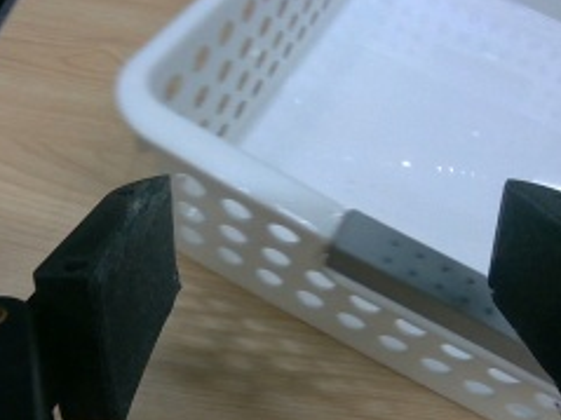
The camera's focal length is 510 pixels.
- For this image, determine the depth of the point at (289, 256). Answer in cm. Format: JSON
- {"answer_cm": 15.4}
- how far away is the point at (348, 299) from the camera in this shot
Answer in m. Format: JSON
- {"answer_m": 0.156}
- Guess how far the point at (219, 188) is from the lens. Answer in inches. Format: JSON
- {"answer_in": 5.4}
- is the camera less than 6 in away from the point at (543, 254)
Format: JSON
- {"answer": true}
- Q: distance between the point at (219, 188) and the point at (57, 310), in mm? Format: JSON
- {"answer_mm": 74}
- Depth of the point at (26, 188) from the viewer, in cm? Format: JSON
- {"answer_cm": 20.0}
